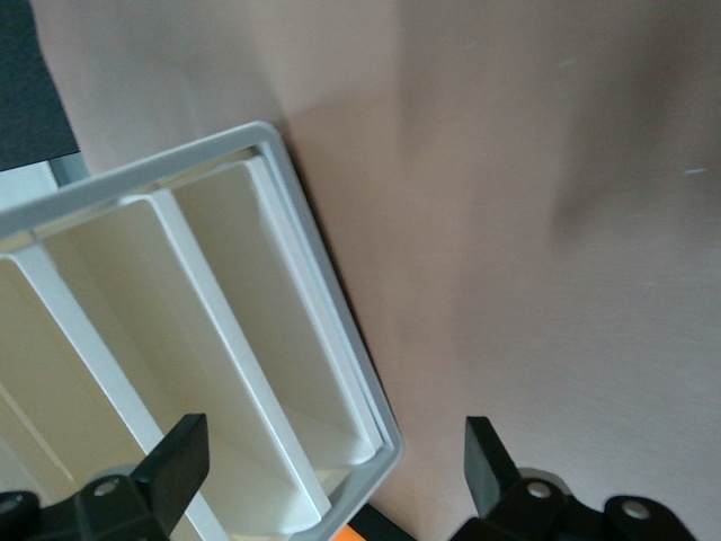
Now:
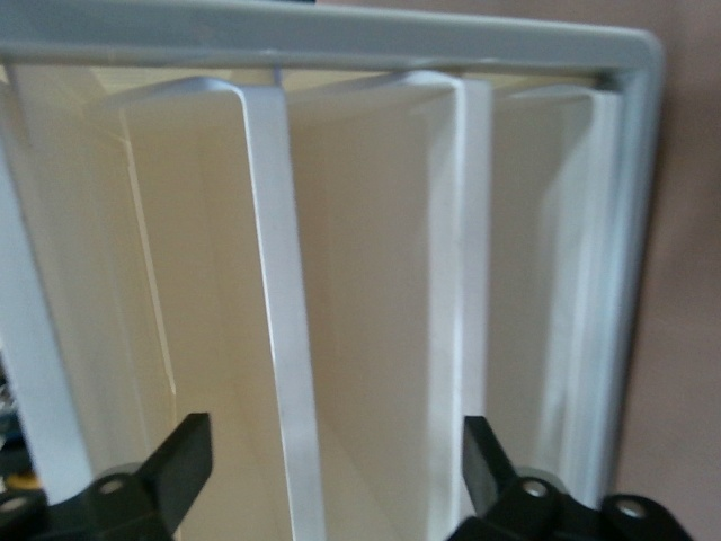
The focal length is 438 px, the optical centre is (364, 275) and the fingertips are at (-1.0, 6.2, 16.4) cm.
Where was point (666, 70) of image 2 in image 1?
[280, 135]
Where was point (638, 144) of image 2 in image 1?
[284, 178]
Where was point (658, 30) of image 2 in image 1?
[268, 117]
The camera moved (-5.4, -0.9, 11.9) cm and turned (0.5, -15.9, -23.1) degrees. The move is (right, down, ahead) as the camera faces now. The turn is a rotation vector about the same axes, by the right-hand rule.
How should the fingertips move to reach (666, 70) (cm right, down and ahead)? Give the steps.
Same point in image 1: (280, 135)
Lens distortion: small
Without the rotation = (280, 135) rotated by (-0.5, 15.9, 23.1) degrees = (460, 141)
Shift in x = 460 − 666 = -206 px
Pixels from centre = 460 − 364 = 96 px
Depth = (focal length × move right − pixels from centre × move ahead) ÷ shift = (438 × (-5.4) − 96 × 11.9) ÷ (-206) = (-2365.2 − 1142.4) ÷ (-206) = -3507.6 ÷ (-206) = 17.0 cm
Right of the camera ≈ 11.9 cm
Down from the camera ≈ -8.0 cm
From the fingertips = (right, down, depth) − fingertips = (11.9, -8.0, 17.0) − (-1.0, 6.2, 16.4) = (12.9, -14.2, 0.6) cm
Is that point where the fingertips would close? no
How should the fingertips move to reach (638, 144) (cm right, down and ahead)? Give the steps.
Same point in image 1: (284, 178)
Lens distortion: small
Without the rotation = (284, 178) rotated by (-0.5, 15.9, 23.1) degrees = (447, 183)
Shift in x = 447 − 638 = -191 px
Pixels from centre = 447 − 364 = 83 px
Depth = (focal length × move right − pixels from centre × move ahead) ÷ shift = (438 × (-5.4) − 83 × 11.9) ÷ (-191) = (-2365.2 − 987.7) ÷ (-191) = -3352.9 ÷ (-191) = 17.6 cm
Right of the camera ≈ 11.2 cm
Down from the camera ≈ -5.3 cm
From the fingertips = (right, down, depth) − fingertips = (11.2, -5.3, 17.6) − (-1.0, 6.2, 16.4) = (12.2, -11.5, 1.2) cm
Is that point where the fingertips would close? no
